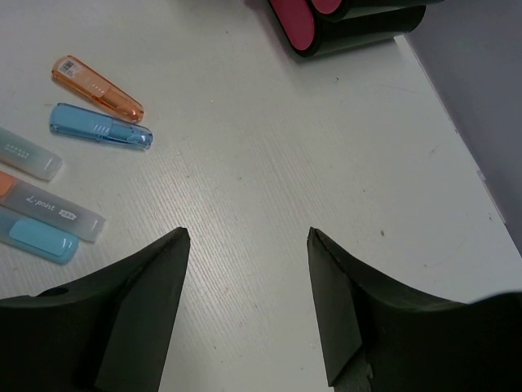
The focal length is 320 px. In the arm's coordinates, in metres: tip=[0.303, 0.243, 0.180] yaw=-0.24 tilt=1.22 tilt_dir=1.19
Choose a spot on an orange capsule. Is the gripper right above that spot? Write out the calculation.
Orange capsule: pixel (71, 73)
Spot straight below the gripper: (189, 268)
Offset right in the image ≈ -0.124 m
Offset up in the image ≈ 0.165 m
Image right, in the arm's axes = (cos(yaw), sin(yaw)) = (cos(-0.24), sin(-0.24)) = (0.971, -0.238)
Image up, in the arm's axes = (-sin(yaw), cos(yaw)) = (0.238, 0.971)
Move = offset right × image right + offset up × image up = -0.124 × (0.971, -0.238) + 0.165 × (0.238, 0.971) = (-0.081, 0.190) m
New position = tip + move = (0.303, 0.243) + (-0.081, 0.190) = (0.222, 0.433) m
Length of the move = √((-0.081)² + 0.190²) = 0.207 m
Lined up (within 0.02 m)? 0.207 ≥ 0.02, so no
